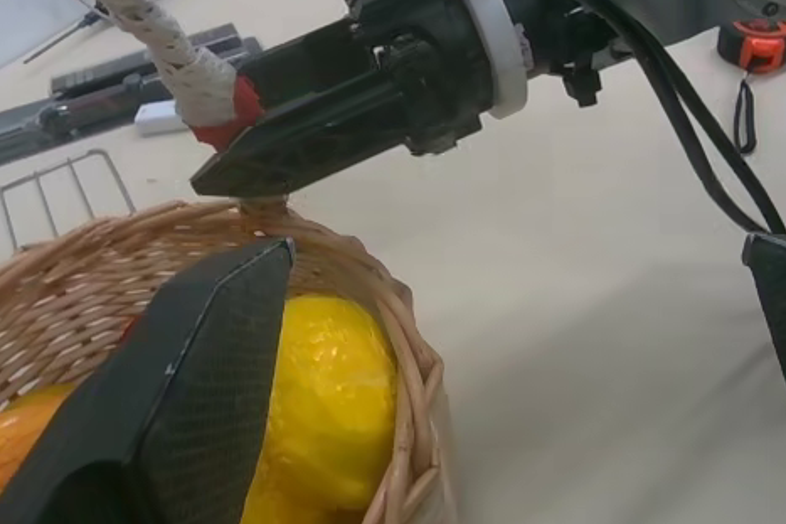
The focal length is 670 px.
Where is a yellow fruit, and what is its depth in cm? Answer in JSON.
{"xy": [334, 384], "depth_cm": 21.0}
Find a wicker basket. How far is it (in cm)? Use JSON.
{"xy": [42, 317], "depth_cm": 26.6}
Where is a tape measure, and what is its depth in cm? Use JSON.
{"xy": [759, 46], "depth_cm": 46.4}
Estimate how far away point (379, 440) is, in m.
0.203
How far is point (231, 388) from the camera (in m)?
0.076
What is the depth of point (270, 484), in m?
0.212
